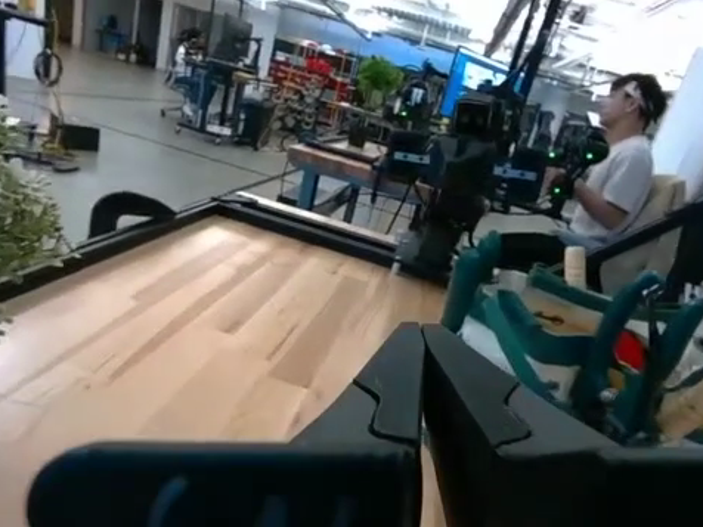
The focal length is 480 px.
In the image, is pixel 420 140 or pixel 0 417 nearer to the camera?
pixel 0 417

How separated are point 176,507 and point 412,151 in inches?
25.48

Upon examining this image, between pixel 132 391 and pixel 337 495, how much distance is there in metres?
0.362

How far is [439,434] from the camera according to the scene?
83mm

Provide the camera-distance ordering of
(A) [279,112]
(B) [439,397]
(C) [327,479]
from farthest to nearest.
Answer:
(A) [279,112] > (B) [439,397] > (C) [327,479]

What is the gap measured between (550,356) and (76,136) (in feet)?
13.627

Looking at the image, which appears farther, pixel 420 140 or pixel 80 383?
pixel 420 140

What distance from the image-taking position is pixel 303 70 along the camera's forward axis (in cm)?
421.8

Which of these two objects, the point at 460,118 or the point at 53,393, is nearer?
the point at 53,393

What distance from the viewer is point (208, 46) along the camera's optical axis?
4466 millimetres

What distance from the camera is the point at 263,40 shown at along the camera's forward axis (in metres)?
4.296

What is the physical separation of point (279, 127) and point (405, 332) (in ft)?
14.868

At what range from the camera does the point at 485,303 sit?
1.060 ft

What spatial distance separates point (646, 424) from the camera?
287 mm

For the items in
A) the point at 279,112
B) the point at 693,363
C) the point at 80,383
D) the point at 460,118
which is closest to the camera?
the point at 693,363

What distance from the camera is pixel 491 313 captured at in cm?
31.7

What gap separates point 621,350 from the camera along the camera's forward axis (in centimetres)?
31.4

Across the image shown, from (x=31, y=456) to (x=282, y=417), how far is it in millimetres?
159

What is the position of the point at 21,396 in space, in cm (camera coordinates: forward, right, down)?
(31.2, -21.1, 8.5)

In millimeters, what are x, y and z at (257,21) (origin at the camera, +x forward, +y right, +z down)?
(4286, -826, -2149)

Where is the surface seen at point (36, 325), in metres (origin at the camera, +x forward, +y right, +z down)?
(0.389, -0.250, 0.050)

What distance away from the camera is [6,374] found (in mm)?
327

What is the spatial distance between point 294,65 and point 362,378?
14.907 ft
